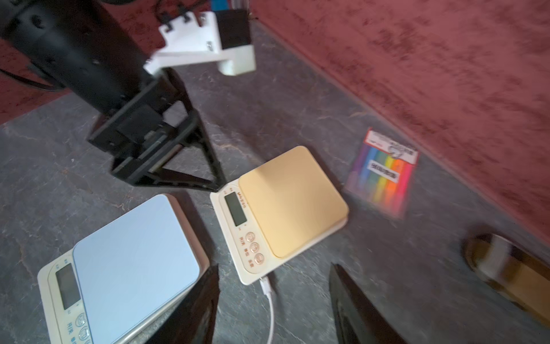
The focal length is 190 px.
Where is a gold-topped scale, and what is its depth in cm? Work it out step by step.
Pixel: (291, 202)
Endpoints: (227, 245), (331, 182)
Apparent size = sqrt((331 - 227)^2 + (245 - 182)^2) = 122 px
Actual size: about 17.5 cm
Depth = focal length * actual size / apparent size = 190 * 17.5 / 122 = 27.3 cm
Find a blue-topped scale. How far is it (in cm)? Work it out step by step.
Pixel: (131, 259)
Endpoints: (91, 233), (147, 327)
Apparent size = sqrt((147 - 91)^2 + (327 - 233)^2) = 109 px
Actual size: about 13.4 cm
Depth = focal length * actual size / apparent size = 190 * 13.4 / 109 = 23.4 cm
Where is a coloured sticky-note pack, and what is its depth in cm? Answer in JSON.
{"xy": [384, 175], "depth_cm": 32.1}
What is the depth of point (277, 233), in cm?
26.5
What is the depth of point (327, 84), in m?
0.431
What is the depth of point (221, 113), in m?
0.386
